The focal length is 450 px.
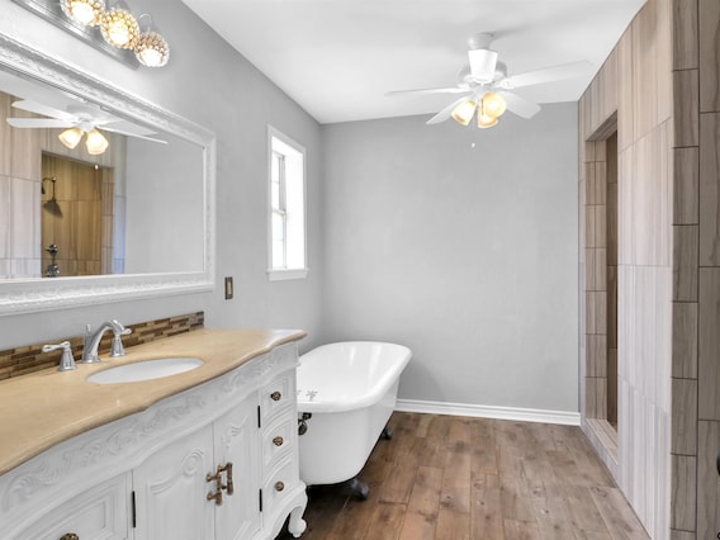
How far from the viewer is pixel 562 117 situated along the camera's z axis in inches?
141

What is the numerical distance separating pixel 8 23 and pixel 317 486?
8.24 ft

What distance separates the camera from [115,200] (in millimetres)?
1742

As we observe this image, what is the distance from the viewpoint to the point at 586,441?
10.7 ft

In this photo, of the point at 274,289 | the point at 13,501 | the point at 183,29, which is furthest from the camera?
the point at 274,289

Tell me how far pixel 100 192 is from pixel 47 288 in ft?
1.37

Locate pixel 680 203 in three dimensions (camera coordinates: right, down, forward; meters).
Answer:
(1.33, -0.28, 1.89)

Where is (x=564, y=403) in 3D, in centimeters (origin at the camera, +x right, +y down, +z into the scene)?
(163, 107, 361)

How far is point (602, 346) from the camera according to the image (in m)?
3.33

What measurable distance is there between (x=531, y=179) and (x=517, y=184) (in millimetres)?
112

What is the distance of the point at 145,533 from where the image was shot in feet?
3.74

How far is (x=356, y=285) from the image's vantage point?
4051 mm

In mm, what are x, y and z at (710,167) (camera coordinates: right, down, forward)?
(1431, -417, 1855)

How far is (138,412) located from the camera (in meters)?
1.07

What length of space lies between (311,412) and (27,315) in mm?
1340

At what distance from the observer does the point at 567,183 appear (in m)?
3.58

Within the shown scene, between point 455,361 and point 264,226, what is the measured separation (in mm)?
1999

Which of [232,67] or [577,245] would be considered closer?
[232,67]

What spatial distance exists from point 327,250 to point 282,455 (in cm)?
239

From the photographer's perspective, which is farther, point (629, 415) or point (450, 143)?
point (450, 143)

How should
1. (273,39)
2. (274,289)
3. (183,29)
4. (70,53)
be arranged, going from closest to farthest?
(70,53) < (183,29) < (273,39) < (274,289)

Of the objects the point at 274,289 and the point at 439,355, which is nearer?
the point at 274,289

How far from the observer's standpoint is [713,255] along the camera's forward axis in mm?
1850
